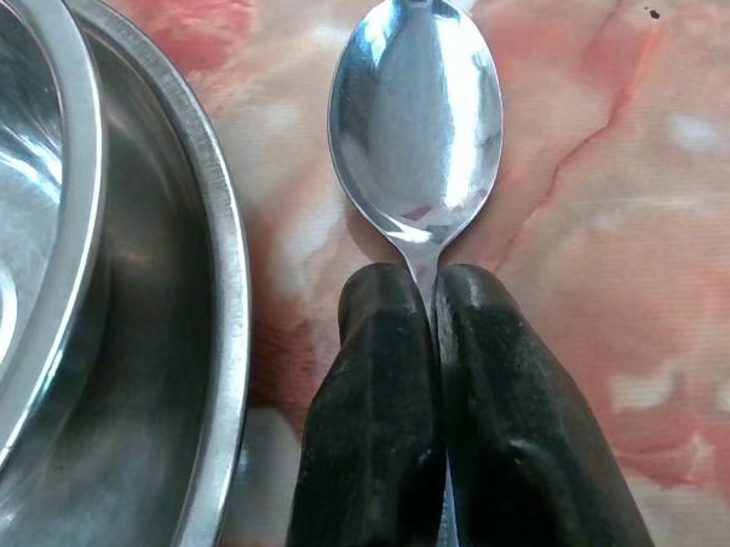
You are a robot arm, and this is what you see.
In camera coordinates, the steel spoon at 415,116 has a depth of 11.9 cm.
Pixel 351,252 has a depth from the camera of 10.9 cm.
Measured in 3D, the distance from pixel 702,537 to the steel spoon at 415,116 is 10.5 cm.
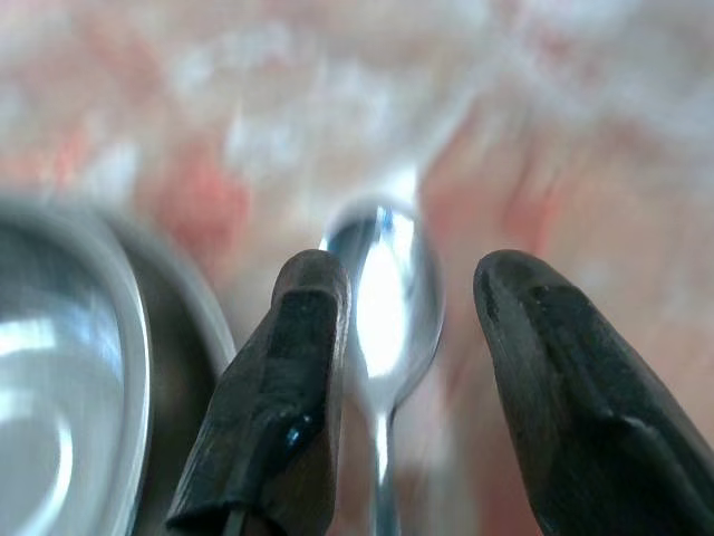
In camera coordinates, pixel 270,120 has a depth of 20.3 cm.
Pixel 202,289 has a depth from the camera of 12.4 cm.
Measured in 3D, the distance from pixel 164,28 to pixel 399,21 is 13.6 cm.
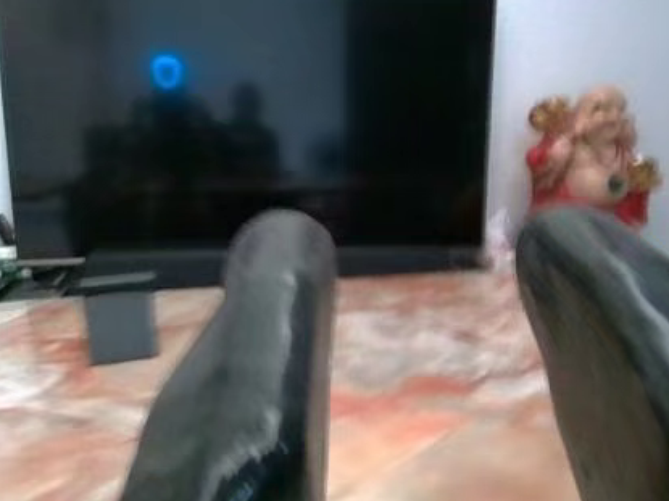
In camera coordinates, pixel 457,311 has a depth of 77.0 cm.
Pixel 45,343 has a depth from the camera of 67.5 cm.
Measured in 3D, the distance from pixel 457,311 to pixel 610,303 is 70.9 cm.
